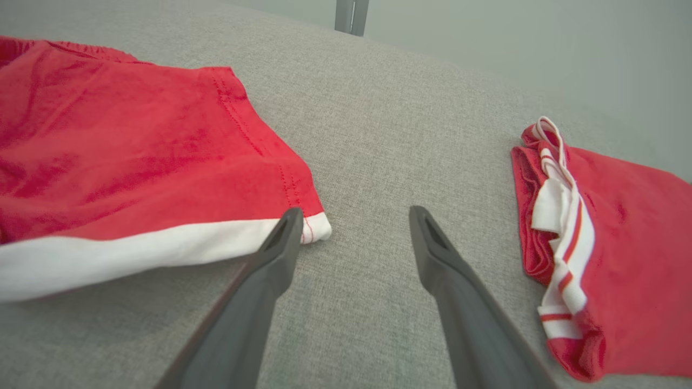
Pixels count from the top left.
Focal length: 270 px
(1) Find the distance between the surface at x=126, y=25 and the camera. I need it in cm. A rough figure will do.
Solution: 27
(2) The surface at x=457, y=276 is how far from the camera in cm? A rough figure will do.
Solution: 8
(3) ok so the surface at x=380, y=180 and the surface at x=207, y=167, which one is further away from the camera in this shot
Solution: surface at x=380, y=180
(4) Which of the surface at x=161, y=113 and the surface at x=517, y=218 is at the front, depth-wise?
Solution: surface at x=161, y=113
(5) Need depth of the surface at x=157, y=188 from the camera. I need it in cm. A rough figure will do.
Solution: 13
